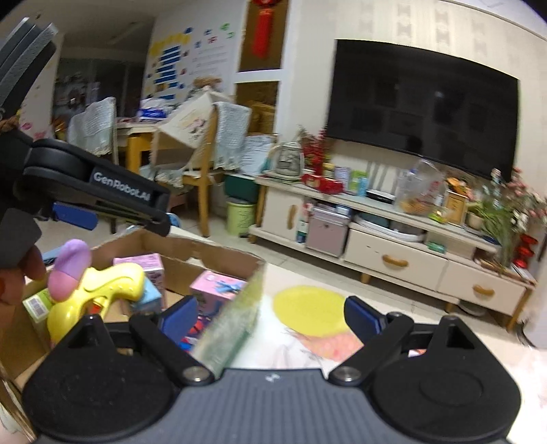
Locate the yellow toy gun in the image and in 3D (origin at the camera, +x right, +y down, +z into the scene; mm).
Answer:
(102, 287), at (-146, 41, 180)

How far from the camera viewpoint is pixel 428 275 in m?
0.981

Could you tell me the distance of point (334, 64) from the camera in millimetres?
1141

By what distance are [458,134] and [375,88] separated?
493 millimetres

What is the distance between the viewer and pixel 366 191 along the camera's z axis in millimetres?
1237

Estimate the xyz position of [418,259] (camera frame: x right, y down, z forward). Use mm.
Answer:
(641, 90, 990)

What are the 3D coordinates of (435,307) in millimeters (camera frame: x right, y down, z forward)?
(777, 326, 1013)

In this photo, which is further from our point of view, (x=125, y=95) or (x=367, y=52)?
(x=125, y=95)

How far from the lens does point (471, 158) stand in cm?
93.2

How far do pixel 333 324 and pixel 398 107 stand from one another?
1.214m

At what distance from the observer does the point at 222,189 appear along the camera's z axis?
62.99 inches

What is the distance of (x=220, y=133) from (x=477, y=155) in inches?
53.01

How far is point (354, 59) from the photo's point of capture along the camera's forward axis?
107.9 centimetres

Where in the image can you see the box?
(236,317)

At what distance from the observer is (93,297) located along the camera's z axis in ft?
0.561

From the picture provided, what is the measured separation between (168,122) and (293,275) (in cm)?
112.6

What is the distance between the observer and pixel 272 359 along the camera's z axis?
0.259 meters

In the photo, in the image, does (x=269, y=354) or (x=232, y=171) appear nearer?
(x=269, y=354)

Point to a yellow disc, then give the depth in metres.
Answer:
(307, 310), 0.346 metres

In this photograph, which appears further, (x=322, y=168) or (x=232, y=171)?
(x=232, y=171)
